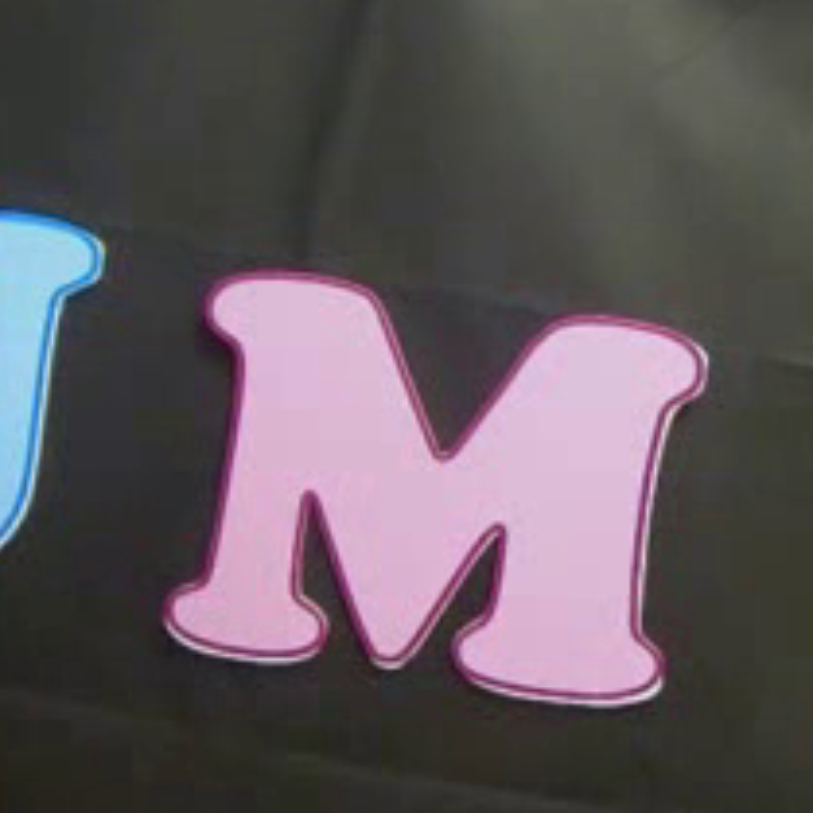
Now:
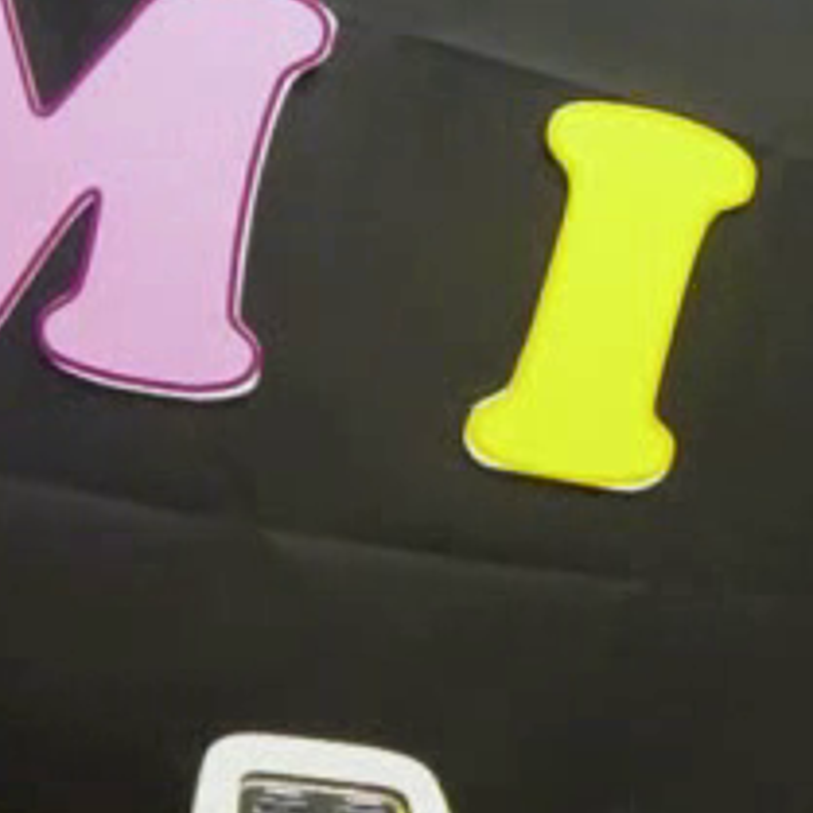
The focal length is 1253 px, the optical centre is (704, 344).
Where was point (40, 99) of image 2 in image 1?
[439, 444]
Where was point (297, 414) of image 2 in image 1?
[699, 712]
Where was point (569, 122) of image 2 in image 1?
out of view
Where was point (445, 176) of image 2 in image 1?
out of view
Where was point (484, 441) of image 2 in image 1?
out of view
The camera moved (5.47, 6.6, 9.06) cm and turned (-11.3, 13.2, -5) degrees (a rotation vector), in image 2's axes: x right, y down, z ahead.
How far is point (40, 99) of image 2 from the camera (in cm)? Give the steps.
Same point in image 1: (439, 444)
Lens distortion: too large to triangulate
Depth ≈ 78.4 cm
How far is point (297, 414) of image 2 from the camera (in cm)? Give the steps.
Same point in image 1: (699, 712)
Lens distortion: too large to triangulate
Depth ≈ 87.0 cm
